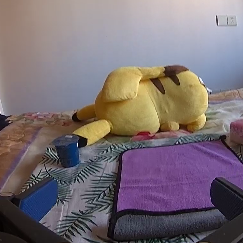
Question: Any idea how wide the small blue cup located at 68,151 is? A rough figure will do.
Answer: Approx. 5 centimetres.

Question: From the image, estimate how long the small blue cup located at 68,151 really is. A rough figure will do.
Answer: Approx. 8 centimetres.

Question: Quick one: the small blue cup located at 68,151 or the floral bedspread located at 12,146, which is farther out from the camera?
Answer: The floral bedspread.

Question: What's the range from the camera to the towel located at 181,174? A rough figure will do.
Answer: Approx. 49 centimetres.

